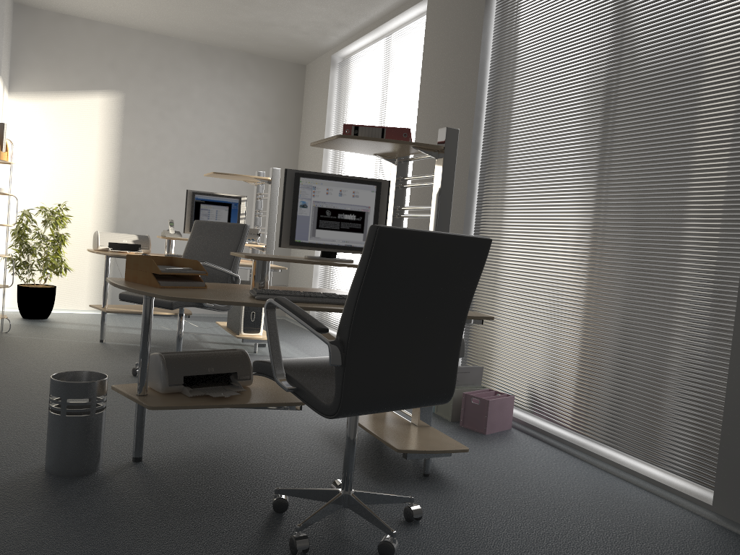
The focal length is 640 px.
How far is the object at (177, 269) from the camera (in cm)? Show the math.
Endpoints: (164, 269), (192, 269)
Actual size: about 12.0 cm
Size in pixels = 192 - 164 = 28 px
Depth = focal length * actual size / size in pixels = 640 * 12.0 / 28 = 274.3 cm
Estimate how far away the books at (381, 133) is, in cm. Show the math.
Endpoints: (342, 130), (411, 135)
Actual size: about 33.8 cm
Size in pixels = sqrt((411 - 342)^2 + (135 - 130)^2) = 69 px
Depth = focal length * actual size / size in pixels = 640 * 33.8 / 69 = 313.5 cm
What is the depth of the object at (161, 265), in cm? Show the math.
Endpoints: (125, 264), (203, 267)
Actual size: about 34.3 cm
Size in pixels = sqrt((203 - 125)^2 + (267 - 264)^2) = 78 px
Depth = focal length * actual size / size in pixels = 640 * 34.3 / 78 = 281.4 cm
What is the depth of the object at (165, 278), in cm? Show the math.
Endpoints: (124, 277), (205, 282)
Actual size: about 35.4 cm
Size in pixels = sqrt((205 - 124)^2 + (282 - 277)^2) = 81 px
Depth = focal length * actual size / size in pixels = 640 * 35.4 / 81 = 279.7 cm
